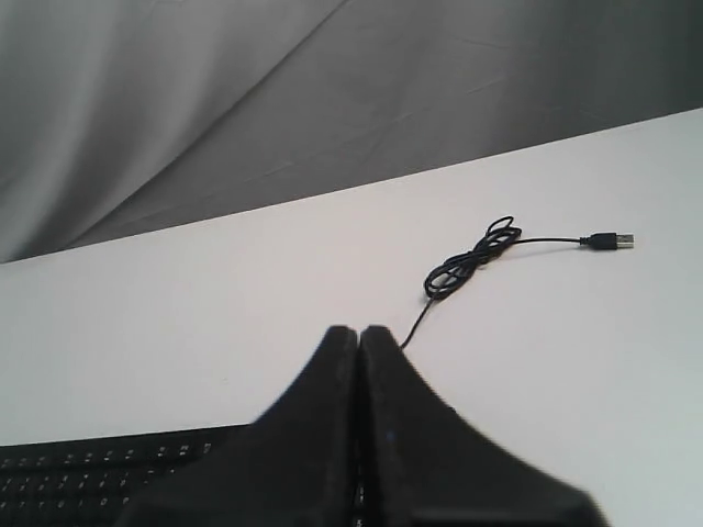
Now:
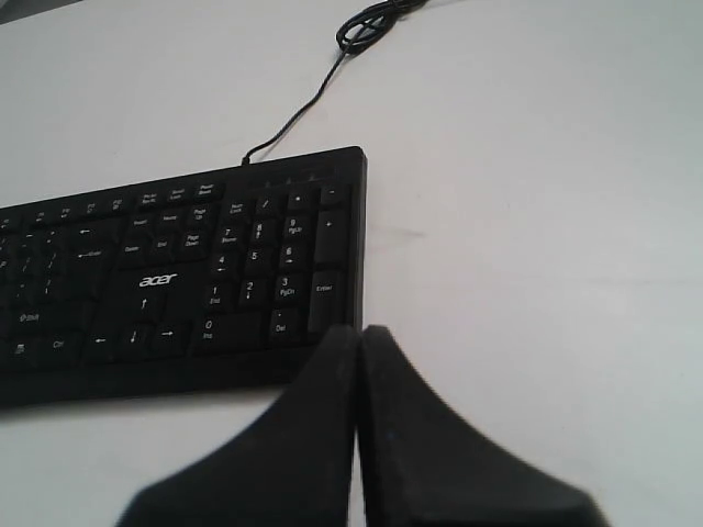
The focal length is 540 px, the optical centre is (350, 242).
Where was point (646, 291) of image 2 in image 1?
out of view
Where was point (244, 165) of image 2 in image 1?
hidden
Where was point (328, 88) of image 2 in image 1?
[418, 331]
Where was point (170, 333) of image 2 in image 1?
out of view
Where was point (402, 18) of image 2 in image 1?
[481, 267]
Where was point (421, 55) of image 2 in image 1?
[501, 306]
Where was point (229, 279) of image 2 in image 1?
out of view
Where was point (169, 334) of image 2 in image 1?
out of view
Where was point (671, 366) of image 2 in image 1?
out of view
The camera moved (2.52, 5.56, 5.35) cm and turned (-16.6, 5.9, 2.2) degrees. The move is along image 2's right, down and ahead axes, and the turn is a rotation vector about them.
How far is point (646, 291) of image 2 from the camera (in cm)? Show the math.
Same point in image 1: out of view, so can't triangulate
Estimated depth ~ 24.1 cm
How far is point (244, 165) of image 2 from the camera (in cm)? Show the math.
Same point in image 1: hidden, so can't triangulate
Estimated depth ~ 34.1 cm
